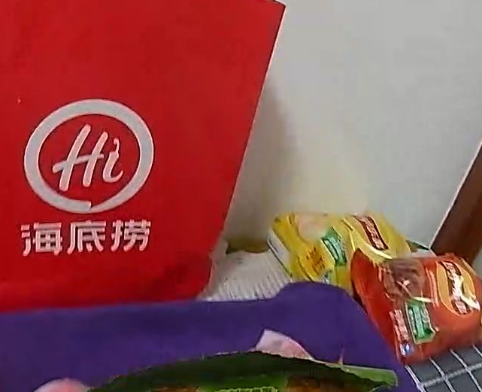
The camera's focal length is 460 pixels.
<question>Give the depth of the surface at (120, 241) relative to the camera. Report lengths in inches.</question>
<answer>about 13.3 inches</answer>
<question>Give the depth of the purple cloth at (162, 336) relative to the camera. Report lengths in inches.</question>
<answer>about 13.7 inches</answer>
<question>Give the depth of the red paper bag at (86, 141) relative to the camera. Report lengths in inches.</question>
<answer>about 11.1 inches</answer>
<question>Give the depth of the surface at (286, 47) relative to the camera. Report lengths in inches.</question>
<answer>about 17.5 inches</answer>
